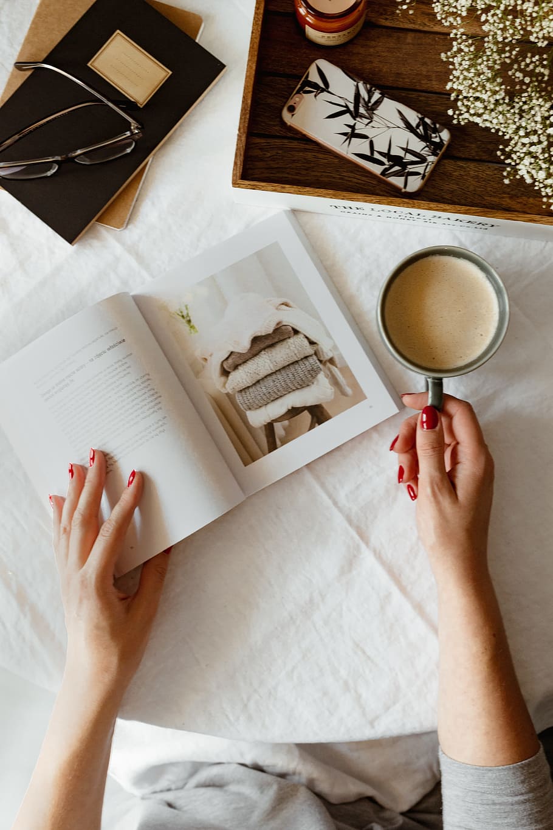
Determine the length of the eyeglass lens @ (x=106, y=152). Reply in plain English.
Probably 2.2 inches.
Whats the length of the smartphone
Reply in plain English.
It's 5.2 inches long.
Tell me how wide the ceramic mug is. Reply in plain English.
Looks like 4.1 inches.
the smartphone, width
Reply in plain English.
I'd put it at 2.4 inches.
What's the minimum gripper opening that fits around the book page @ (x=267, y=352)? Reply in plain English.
The book page @ (x=267, y=352): about 6.1 inches.
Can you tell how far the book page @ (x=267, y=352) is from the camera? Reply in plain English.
About 31.4 inches.
